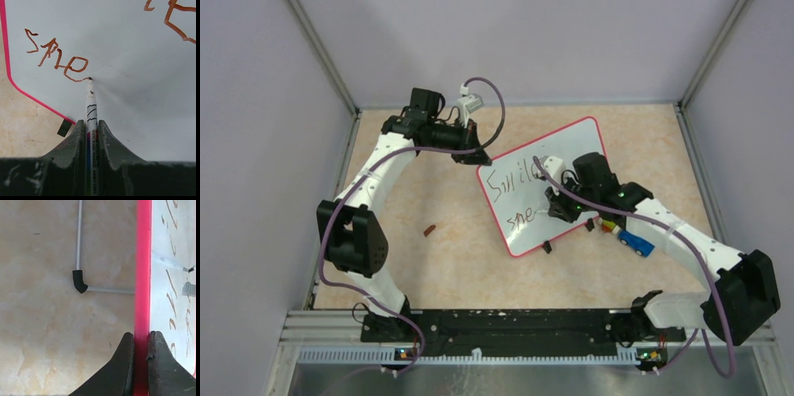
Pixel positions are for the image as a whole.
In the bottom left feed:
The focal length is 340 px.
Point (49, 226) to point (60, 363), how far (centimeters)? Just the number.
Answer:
15
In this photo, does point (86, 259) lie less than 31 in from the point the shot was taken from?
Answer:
Yes
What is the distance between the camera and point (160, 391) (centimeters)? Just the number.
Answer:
8
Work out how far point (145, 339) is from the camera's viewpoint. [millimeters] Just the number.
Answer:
128
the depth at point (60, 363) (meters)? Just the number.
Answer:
0.35
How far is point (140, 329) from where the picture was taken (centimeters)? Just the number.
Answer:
14
